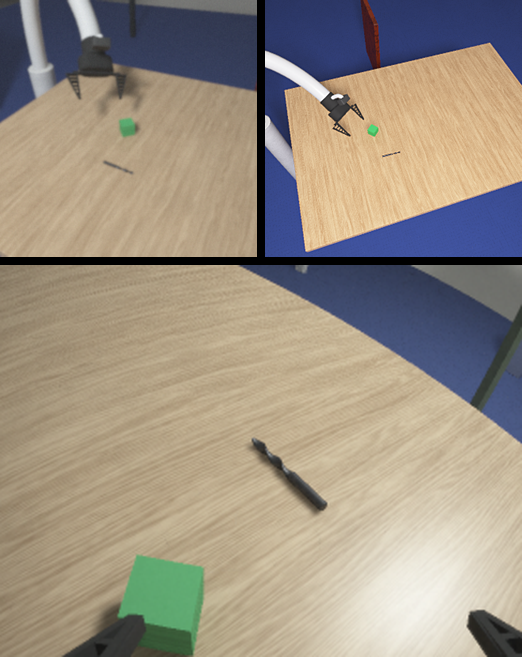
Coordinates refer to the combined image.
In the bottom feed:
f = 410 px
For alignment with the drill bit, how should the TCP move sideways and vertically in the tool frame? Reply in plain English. Slide 0.9 cm left and 1.1 cm up.
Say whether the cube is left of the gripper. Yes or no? Yes
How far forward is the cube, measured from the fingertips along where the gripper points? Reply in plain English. 5.2 cm along the approach axis.
